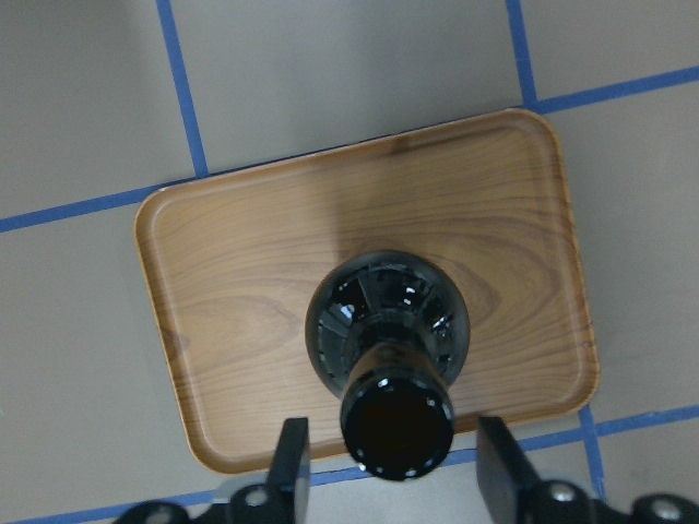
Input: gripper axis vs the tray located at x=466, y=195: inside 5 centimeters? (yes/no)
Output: No.
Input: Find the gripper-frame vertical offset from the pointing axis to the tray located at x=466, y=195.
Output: 8.4 centimeters up.
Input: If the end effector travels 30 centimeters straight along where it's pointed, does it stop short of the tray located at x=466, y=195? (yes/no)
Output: No.
